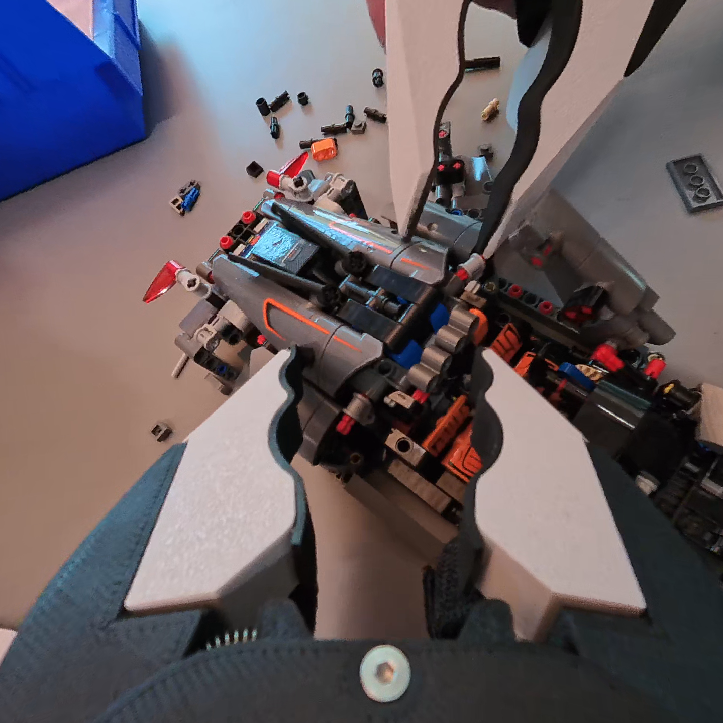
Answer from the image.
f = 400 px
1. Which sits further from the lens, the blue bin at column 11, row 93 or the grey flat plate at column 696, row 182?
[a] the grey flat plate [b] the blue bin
b
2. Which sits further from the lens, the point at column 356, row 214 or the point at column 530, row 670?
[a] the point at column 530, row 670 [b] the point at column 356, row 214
b
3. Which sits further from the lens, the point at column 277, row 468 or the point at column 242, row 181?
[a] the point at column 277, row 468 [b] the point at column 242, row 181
b
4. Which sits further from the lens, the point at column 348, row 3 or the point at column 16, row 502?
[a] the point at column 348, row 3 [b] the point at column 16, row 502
a
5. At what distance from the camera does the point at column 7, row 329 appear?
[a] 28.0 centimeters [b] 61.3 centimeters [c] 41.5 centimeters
a
